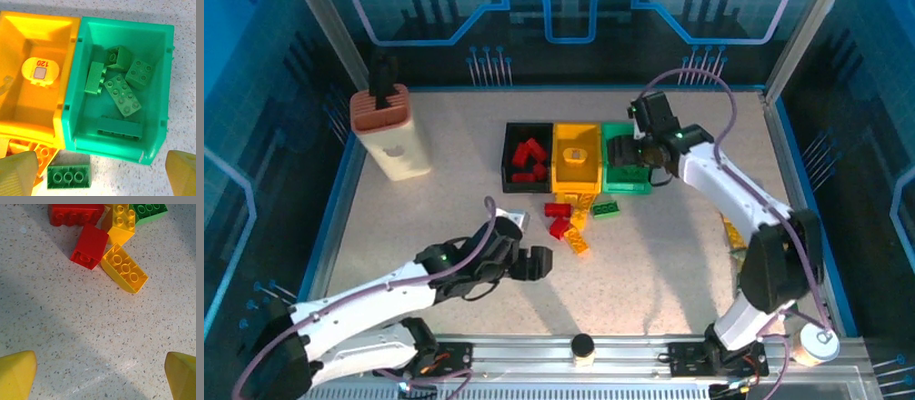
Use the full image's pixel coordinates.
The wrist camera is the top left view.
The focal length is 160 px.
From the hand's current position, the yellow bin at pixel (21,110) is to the left.
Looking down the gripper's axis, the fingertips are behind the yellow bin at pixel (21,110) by 169 millimetres.
